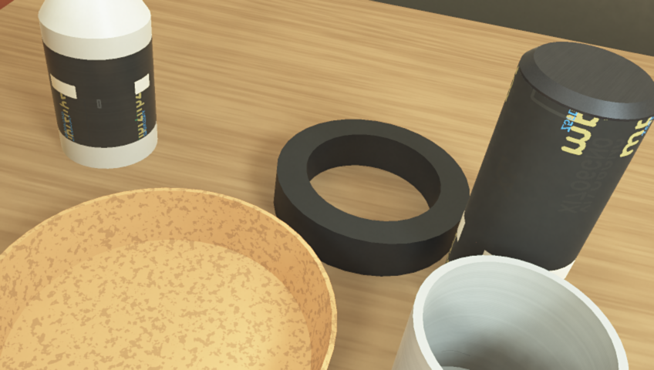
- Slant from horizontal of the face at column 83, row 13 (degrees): 58°
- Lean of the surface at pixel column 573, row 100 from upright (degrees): 45°
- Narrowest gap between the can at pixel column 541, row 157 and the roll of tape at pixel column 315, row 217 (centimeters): 0.7 centimetres
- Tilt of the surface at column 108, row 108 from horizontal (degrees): 90°
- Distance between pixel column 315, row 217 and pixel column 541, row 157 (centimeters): 12.1 centimetres
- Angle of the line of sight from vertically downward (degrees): 51°
